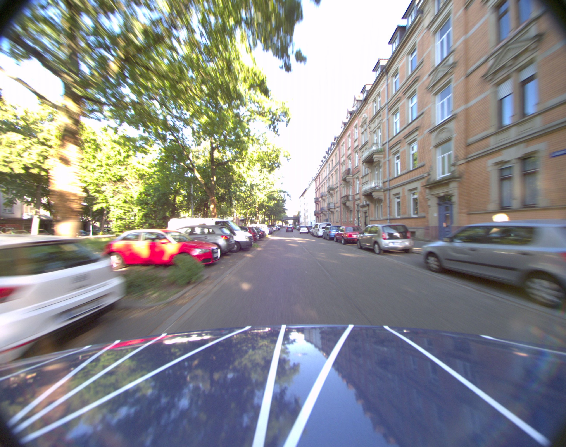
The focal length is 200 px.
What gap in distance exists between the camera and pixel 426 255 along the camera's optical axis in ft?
19.9

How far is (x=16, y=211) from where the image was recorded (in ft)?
111

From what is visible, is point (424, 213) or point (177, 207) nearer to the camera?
point (424, 213)

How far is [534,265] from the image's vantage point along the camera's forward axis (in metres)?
3.50

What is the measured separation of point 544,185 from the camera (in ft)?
24.3

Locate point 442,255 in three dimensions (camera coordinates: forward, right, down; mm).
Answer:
(5535, 4413, 816)

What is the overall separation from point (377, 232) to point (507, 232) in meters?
5.47

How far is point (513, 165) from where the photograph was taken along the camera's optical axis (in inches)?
331

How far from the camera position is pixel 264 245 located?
1695cm

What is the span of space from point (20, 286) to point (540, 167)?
13.9 metres

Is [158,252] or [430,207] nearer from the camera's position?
[158,252]

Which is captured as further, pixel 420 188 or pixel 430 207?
pixel 420 188

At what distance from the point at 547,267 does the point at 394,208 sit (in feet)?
51.6

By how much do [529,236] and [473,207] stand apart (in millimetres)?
8402

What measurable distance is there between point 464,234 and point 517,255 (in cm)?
129

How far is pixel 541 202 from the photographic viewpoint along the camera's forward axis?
24.6ft

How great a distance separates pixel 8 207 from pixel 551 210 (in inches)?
2162

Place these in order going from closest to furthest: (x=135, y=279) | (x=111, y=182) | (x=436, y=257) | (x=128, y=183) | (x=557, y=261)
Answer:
1. (x=557, y=261)
2. (x=135, y=279)
3. (x=436, y=257)
4. (x=111, y=182)
5. (x=128, y=183)

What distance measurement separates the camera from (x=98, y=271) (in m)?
2.94

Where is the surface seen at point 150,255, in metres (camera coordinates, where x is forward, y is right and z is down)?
(6.69, -4.50, 1.00)

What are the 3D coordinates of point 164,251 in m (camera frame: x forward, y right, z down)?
(6.69, -4.04, 0.87)

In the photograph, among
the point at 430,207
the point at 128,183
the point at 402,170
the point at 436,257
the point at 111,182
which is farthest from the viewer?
the point at 128,183

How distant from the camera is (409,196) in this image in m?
15.6
